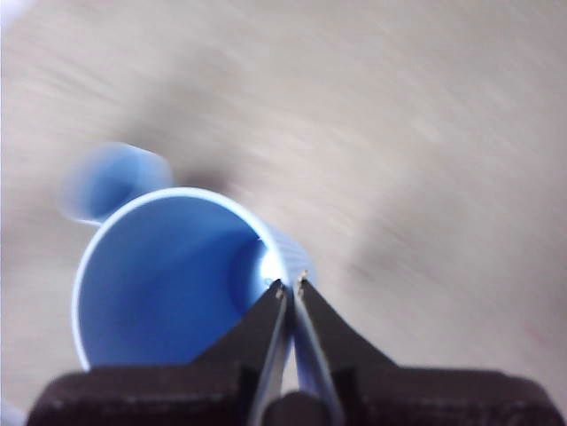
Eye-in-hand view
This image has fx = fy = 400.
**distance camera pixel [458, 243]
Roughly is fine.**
Close to 39 cm.

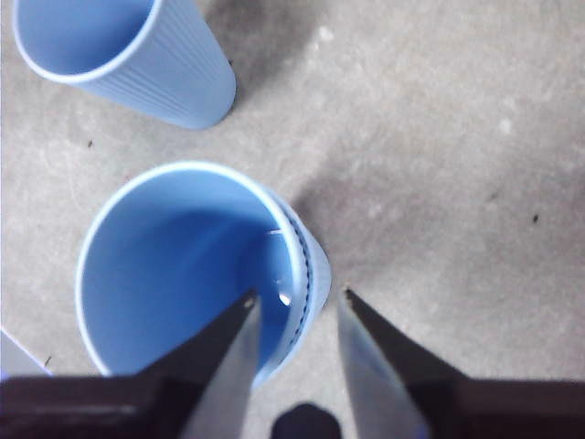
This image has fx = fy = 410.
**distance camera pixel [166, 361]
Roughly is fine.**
Close to 8 cm.

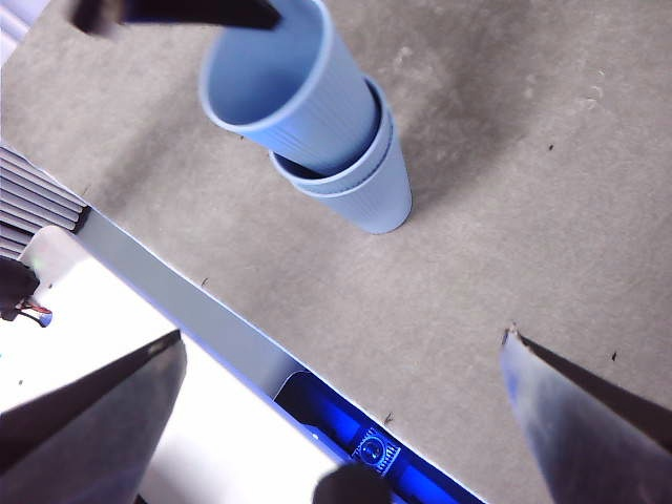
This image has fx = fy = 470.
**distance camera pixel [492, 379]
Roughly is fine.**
Close to 34 cm.

